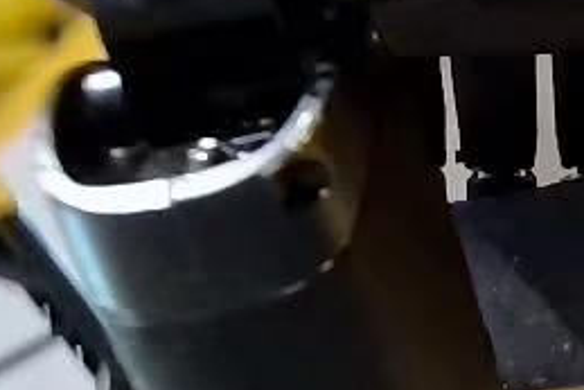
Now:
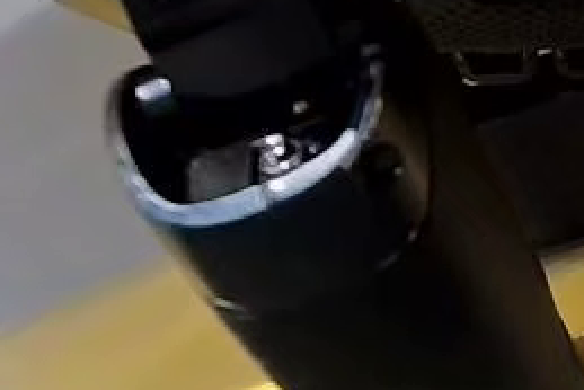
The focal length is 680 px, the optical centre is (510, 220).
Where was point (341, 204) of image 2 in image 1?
on the gripper
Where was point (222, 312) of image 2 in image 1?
on the gripper
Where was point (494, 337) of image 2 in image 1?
on the gripper
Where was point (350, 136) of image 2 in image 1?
moved
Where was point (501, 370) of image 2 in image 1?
on the gripper
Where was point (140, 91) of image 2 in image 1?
on the gripper
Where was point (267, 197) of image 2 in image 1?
moved
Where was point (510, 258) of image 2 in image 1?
on the gripper
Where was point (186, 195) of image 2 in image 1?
on the gripper
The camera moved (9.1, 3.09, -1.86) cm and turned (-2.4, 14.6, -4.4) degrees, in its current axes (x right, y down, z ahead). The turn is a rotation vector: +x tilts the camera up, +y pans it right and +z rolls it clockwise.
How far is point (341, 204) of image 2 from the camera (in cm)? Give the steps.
In image 1: it moves with the camera, so can't triangulate
Depth ≈ 5.0 cm
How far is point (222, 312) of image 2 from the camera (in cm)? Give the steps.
In image 1: it moves with the camera, so can't triangulate
Depth ≈ 5.6 cm
